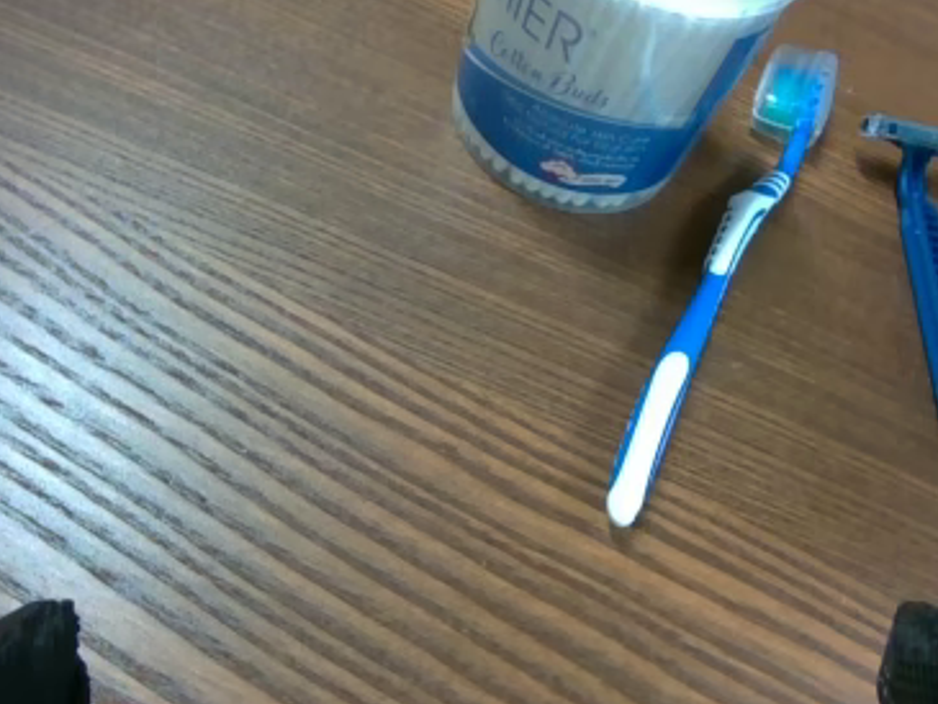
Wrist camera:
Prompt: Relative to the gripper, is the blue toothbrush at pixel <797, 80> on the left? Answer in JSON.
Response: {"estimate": false}

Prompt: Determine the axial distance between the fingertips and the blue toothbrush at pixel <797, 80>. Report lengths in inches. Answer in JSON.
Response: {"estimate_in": 8.8}

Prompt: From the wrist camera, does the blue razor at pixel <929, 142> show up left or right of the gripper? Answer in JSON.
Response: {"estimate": "right"}

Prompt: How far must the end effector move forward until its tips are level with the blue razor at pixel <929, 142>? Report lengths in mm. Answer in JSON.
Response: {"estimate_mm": 204}

